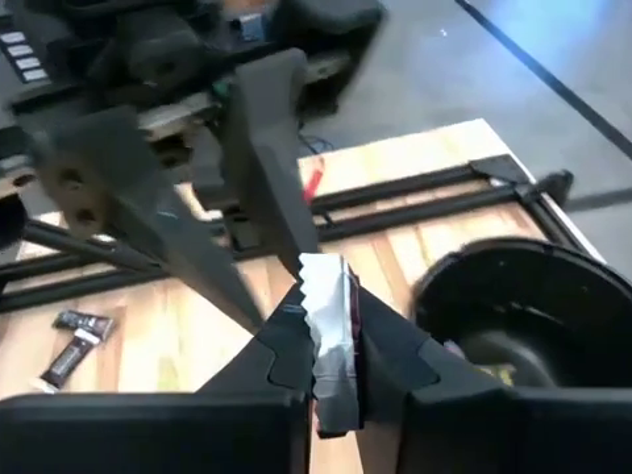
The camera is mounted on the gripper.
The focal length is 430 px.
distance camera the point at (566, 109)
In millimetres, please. 2087 millimetres
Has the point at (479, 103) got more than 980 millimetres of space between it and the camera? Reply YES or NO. YES
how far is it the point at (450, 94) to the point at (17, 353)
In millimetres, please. 2250 millimetres
